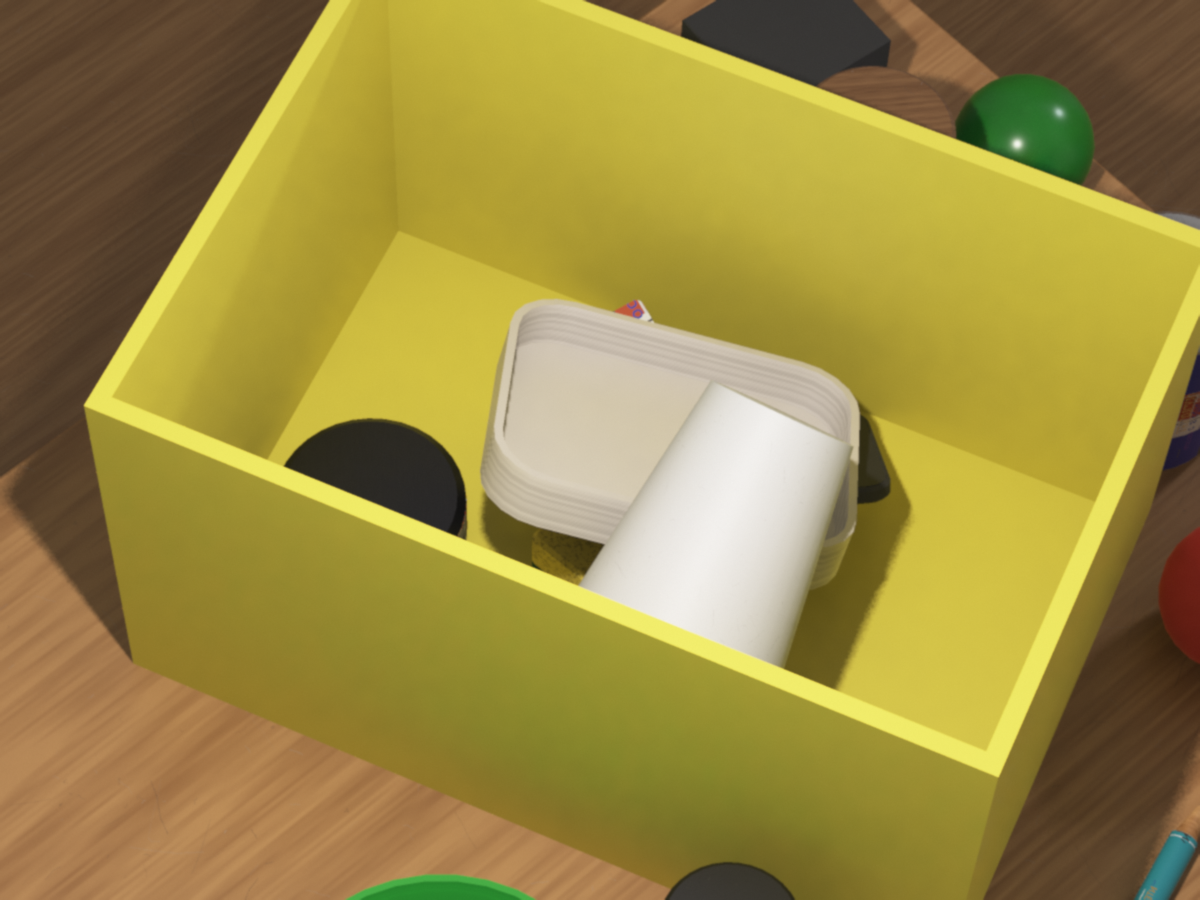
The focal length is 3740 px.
Give me the range from the camera to the spot at column 1046, row 353. Report lengths in centimetres. Digits only.

161

The ball at column 1030, row 125 vs the cup at column 728, row 525: is the first one farther from the camera?

Yes.

Depth to the spot at column 955, row 895, please. Report lengths in centimetres. Digits only.

148

